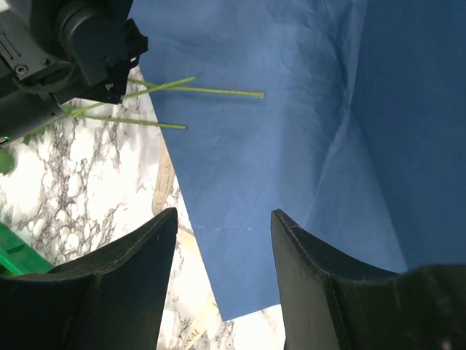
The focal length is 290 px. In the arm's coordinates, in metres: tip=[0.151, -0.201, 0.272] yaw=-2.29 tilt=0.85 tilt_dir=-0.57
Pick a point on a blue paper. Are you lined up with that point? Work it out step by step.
Blue paper: pixel (296, 151)
Where the gripper would land if it went straight down: (262, 185)
Error right in the picture ≈ 0.047 m
Error up in the picture ≈ 0.048 m
Picture right, in the arm's axes = (cos(yaw), sin(yaw)) = (cos(-2.29), sin(-2.29)) = (-0.659, -0.752)
Picture up, in the arm's axes = (-sin(yaw), cos(yaw)) = (0.752, -0.659)
Move = error right × picture right + error up × picture up = 0.047 × (-0.659, -0.752) + 0.048 × (0.752, -0.659) = (0.005, -0.067) m
Target = tip + move = (0.151, -0.201) + (0.005, -0.067) = (0.156, -0.268) m
Distance to move = √(0.005² + (-0.067)²) = 0.067 m
Lined up (within 0.02 m)? 0.067 ≥ 0.02, so no
